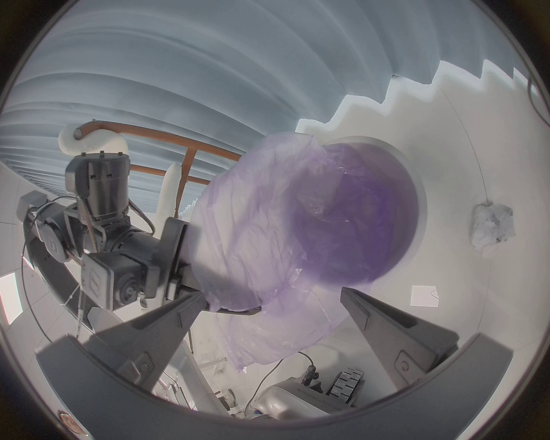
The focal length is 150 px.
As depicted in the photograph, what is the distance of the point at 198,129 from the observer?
0.50 meters

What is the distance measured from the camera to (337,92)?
383mm

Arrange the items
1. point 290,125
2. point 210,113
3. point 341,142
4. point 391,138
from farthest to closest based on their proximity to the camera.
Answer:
point 290,125 → point 210,113 → point 391,138 → point 341,142

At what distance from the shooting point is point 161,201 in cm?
30.9

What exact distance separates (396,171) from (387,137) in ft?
0.97

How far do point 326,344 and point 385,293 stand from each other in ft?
0.88

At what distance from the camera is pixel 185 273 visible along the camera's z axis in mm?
104

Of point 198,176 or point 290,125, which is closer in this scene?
point 290,125

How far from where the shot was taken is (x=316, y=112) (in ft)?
1.40

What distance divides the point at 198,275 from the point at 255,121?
0.55 metres

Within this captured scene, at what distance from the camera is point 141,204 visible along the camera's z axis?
1.56 meters

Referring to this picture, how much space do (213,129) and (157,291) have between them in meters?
0.63

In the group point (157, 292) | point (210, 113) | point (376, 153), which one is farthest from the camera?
point (210, 113)

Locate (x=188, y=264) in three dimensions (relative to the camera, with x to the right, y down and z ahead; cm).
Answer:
(-6.9, 3.4, 10.6)

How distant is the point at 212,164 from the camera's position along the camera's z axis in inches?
32.25

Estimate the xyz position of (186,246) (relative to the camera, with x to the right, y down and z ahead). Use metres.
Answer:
(-0.070, 0.020, 0.108)

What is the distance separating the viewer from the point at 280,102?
0.46 meters

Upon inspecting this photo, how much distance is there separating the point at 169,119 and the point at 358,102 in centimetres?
69.1

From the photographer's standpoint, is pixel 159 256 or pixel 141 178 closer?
pixel 159 256

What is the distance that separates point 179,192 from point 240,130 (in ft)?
1.21

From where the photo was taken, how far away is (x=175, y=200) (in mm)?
326

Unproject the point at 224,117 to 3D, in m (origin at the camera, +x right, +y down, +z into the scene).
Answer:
(-0.194, -0.402, 0.486)

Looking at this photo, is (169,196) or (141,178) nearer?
(169,196)
